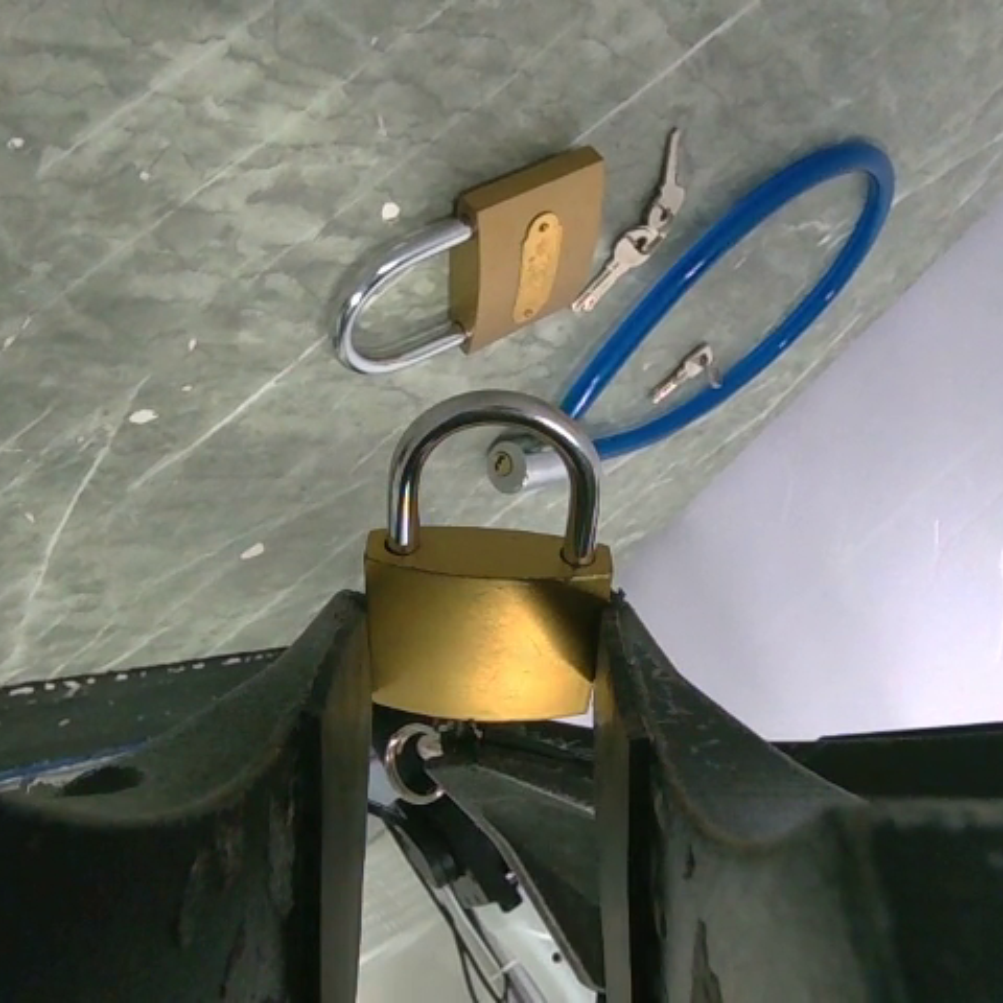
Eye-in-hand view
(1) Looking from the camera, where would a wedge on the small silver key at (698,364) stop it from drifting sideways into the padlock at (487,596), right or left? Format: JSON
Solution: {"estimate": "left"}
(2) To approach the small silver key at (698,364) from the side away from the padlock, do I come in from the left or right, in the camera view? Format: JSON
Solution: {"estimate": "right"}
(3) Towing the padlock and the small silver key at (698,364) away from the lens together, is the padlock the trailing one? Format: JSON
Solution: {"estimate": "yes"}
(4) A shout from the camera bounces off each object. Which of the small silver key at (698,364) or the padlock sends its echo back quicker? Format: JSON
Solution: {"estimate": "the padlock"}
